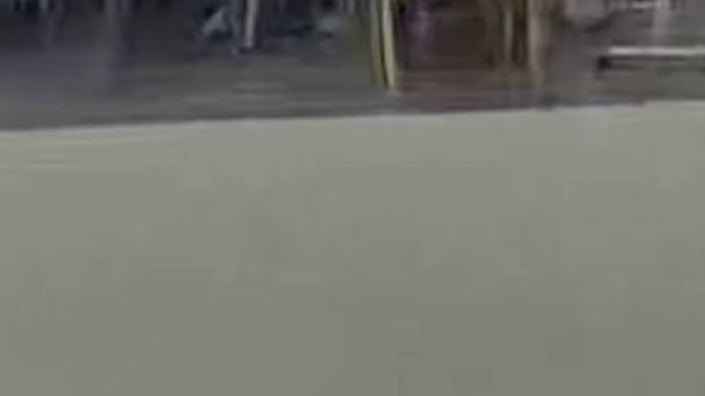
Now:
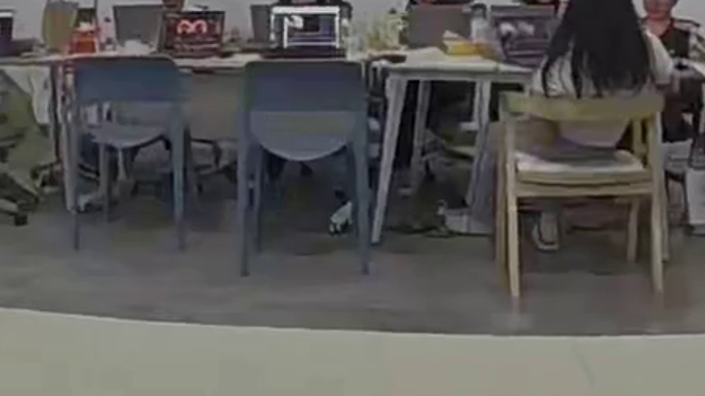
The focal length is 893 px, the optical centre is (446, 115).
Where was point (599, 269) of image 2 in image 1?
[474, 63]
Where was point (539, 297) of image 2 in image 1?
[415, 85]
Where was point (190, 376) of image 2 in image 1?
[63, 176]
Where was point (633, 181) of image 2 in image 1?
out of view
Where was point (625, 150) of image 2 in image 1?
out of view
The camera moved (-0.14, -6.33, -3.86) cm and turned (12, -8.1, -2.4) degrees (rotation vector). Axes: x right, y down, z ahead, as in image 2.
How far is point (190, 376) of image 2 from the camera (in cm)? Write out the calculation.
In image 1: (63, 176)
Lens distortion: too large to triangulate
Estimated depth ~ 120.4 cm
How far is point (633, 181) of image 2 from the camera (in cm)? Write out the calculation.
In image 1: out of view, so can't triangulate
Estimated depth ~ 309.4 cm
